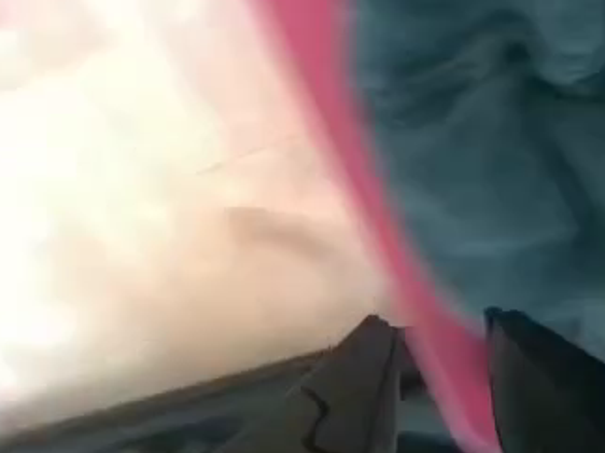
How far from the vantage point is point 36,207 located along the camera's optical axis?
21.5 cm

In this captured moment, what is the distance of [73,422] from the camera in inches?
9.65

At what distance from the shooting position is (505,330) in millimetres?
90

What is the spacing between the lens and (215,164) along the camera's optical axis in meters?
0.192

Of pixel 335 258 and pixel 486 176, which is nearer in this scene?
pixel 486 176

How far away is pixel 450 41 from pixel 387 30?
0.044ft

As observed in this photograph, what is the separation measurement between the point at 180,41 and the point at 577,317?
0.126 m

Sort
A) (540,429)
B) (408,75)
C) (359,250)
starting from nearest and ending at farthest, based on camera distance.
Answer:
(540,429)
(408,75)
(359,250)

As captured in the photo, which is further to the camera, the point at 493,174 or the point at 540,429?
the point at 493,174

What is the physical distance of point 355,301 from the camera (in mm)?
214

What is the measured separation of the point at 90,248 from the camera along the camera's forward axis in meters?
0.221

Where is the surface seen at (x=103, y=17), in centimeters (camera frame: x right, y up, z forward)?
(-5.3, 5.7, 17.1)

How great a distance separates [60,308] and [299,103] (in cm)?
13.0

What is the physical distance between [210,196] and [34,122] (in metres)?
0.057

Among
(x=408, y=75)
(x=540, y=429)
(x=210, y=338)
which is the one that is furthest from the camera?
(x=210, y=338)

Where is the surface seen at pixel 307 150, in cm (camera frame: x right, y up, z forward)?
(0.2, 2.3, 18.3)

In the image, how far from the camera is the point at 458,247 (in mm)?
126

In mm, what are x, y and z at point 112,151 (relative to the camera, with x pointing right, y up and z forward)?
(-58, 23, 196)

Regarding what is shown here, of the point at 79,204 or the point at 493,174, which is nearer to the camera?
the point at 493,174

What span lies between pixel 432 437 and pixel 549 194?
124mm

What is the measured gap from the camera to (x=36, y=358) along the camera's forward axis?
261mm

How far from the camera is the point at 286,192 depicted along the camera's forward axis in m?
0.194

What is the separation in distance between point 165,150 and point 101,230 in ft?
0.139
